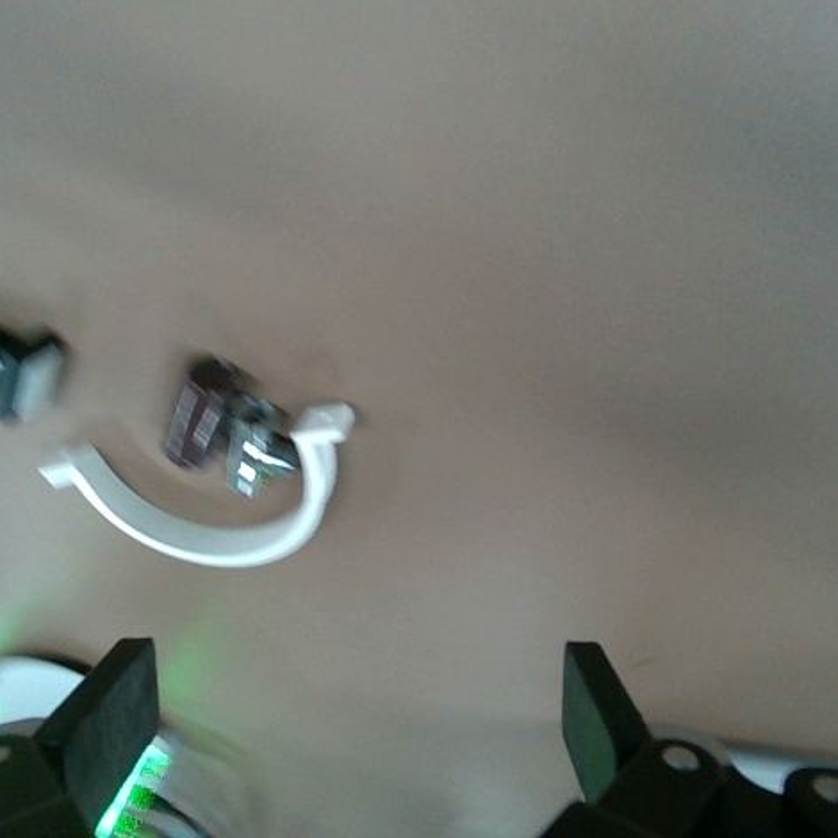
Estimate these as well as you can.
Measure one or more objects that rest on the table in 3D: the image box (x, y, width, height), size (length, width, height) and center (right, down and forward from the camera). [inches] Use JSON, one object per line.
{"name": "white curved plastic piece", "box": [41, 403, 314, 166], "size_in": [7.8, 3.8, 0.9], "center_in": [-4.7, 1.8, 16.4]}
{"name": "small dark metallic part", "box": [166, 357, 76, 112], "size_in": [2.3, 1.2, 1.0], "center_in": [-4.6, -0.1, 15.0]}

